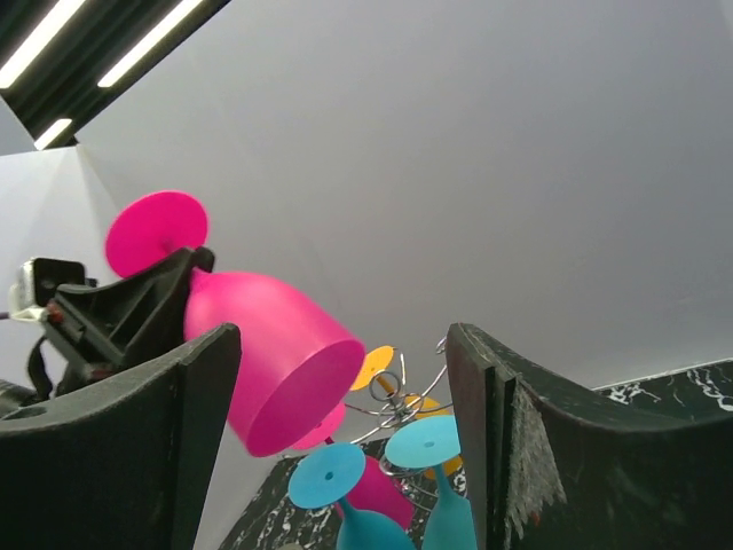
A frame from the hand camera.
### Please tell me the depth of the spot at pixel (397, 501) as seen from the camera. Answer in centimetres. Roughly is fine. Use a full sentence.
From the lens, the spot at pixel (397, 501) is about 55 centimetres away.

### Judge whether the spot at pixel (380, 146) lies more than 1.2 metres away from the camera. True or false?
false

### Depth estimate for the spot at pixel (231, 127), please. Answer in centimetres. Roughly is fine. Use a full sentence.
The camera sees the spot at pixel (231, 127) at a depth of 95 centimetres.

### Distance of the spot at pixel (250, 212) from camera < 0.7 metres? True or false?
false

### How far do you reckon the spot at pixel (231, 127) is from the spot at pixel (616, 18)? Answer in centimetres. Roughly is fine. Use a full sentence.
The actual distance between the spot at pixel (231, 127) and the spot at pixel (616, 18) is close to 72 centimetres.

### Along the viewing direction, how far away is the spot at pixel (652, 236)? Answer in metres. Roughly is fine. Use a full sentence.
The estimated depth of the spot at pixel (652, 236) from the camera is 0.75 metres.

